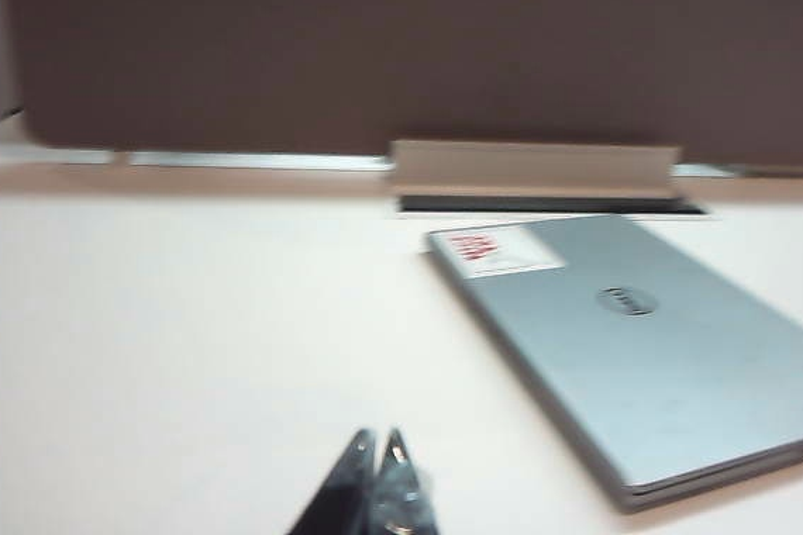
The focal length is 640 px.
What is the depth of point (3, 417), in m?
0.366
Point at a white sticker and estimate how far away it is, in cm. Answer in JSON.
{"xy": [483, 252], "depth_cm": 57.7}
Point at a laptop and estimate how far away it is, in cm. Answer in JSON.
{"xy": [685, 387], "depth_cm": 41.0}
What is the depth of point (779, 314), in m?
0.508
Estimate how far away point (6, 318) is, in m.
0.458
